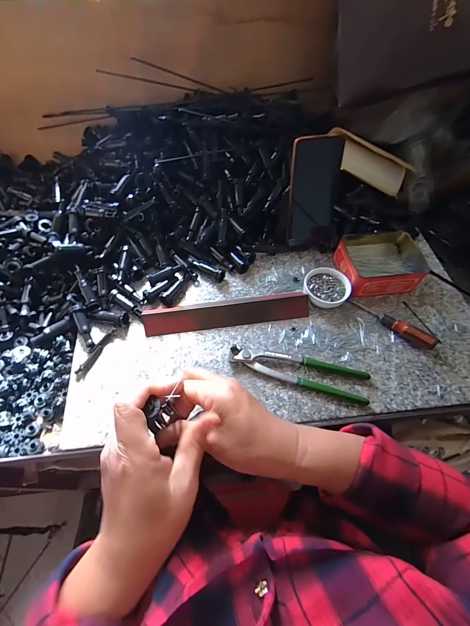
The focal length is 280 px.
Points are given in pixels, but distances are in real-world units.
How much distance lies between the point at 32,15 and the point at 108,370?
2.002ft

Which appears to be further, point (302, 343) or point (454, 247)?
point (454, 247)

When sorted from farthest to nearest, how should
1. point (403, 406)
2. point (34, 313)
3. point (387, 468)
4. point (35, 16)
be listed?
point (35, 16) > point (34, 313) > point (403, 406) > point (387, 468)

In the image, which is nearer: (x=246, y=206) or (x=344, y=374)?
(x=344, y=374)

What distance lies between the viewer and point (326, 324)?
1.516 feet

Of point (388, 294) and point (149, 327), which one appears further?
point (388, 294)

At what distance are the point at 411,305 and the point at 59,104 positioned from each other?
0.77 metres

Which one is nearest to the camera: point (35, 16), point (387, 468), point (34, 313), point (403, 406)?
point (387, 468)

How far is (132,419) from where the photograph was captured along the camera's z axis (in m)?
0.18

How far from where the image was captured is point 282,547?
0.32m

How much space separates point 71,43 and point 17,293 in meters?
0.46

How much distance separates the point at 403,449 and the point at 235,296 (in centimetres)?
31.1

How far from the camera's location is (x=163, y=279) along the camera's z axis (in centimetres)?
47.8

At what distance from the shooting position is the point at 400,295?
0.51 m

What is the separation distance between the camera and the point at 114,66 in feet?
1.78

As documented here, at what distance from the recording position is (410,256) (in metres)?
0.52

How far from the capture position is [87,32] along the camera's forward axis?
51.2 centimetres

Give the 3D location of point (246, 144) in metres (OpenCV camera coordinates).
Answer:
(0.019, -0.302, 0.532)

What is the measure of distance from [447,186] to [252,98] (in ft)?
1.41

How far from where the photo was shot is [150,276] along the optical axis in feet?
1.54

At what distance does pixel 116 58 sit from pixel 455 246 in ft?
2.45

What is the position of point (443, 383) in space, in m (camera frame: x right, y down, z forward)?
(0.297, 0.102, 0.416)

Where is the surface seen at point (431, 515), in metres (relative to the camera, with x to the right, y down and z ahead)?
(0.168, 0.175, 0.242)
